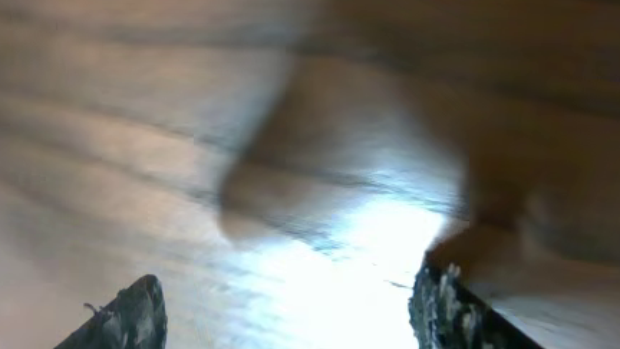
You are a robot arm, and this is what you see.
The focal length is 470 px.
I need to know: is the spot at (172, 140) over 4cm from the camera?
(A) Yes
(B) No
A
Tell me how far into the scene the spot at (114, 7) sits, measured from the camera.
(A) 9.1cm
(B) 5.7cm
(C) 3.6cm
A
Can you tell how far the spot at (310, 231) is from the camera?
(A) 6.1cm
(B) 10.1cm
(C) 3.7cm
B
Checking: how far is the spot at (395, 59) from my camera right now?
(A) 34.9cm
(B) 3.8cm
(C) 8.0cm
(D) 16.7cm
C
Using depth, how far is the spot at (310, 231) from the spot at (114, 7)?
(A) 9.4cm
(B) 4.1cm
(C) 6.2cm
C
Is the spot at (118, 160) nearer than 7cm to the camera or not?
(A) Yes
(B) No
B
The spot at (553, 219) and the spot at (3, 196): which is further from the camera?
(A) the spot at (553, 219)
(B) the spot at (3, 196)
B
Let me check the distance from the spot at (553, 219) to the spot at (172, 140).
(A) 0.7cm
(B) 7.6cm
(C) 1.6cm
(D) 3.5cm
B
